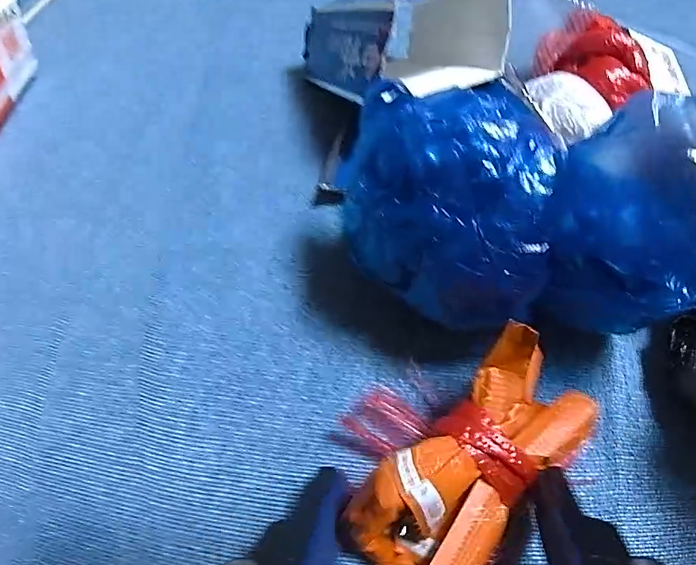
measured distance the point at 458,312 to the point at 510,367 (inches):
0.7
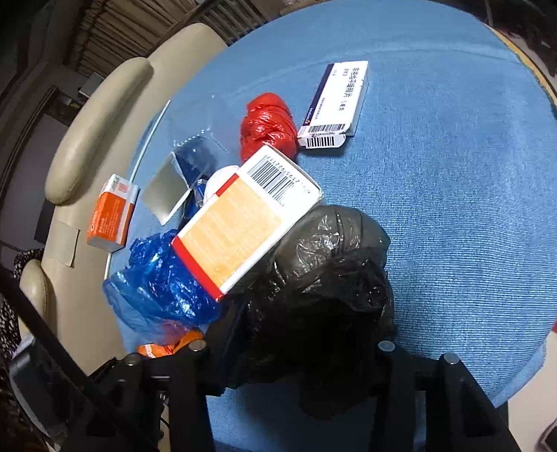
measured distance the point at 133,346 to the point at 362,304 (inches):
10.7
